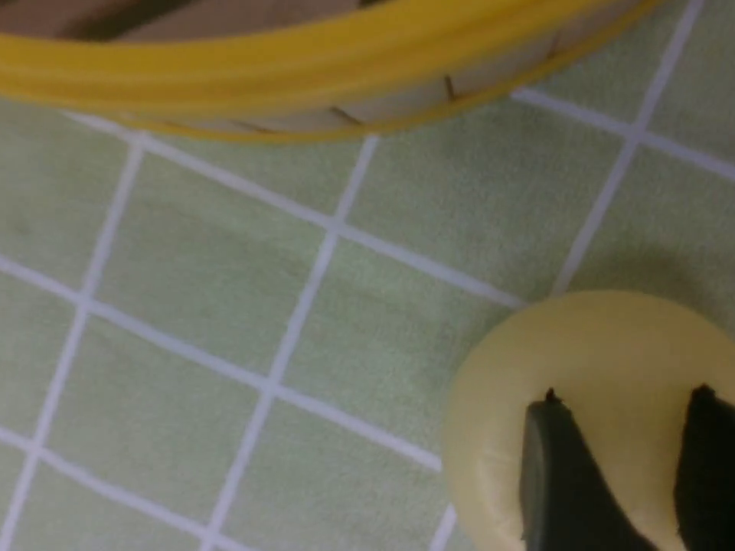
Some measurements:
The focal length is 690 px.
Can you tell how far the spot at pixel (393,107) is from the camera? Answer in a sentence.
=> The camera is 12.2 centimeters from the spot at pixel (393,107).
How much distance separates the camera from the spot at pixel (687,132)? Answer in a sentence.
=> The depth is 13.8 centimeters.
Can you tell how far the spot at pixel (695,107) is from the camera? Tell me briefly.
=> 13.8 centimeters.
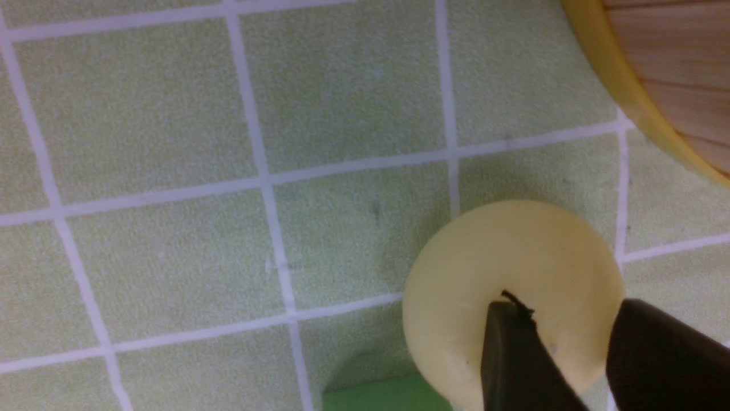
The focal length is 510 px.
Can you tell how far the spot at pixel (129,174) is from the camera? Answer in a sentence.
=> The camera is 12.7 centimeters from the spot at pixel (129,174).
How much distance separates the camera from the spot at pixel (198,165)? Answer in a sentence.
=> The depth is 12.9 centimeters.
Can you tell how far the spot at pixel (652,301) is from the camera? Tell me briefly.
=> 16.5 centimeters.
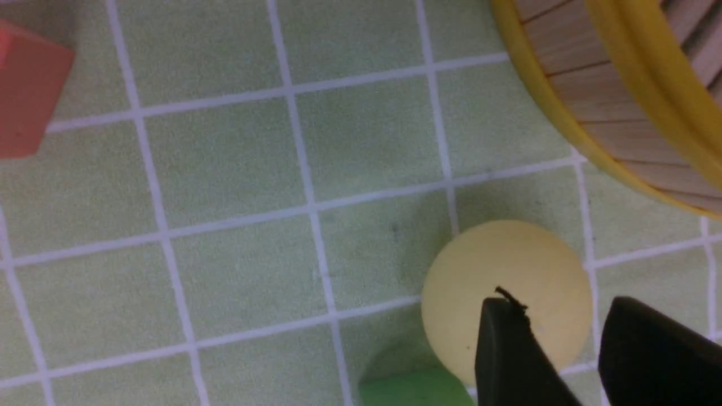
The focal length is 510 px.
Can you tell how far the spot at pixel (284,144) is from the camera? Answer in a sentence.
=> The camera is 17.4 centimeters from the spot at pixel (284,144).
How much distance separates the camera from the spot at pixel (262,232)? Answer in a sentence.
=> The depth is 17.6 centimeters.
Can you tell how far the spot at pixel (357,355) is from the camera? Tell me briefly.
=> 18.7 centimeters.
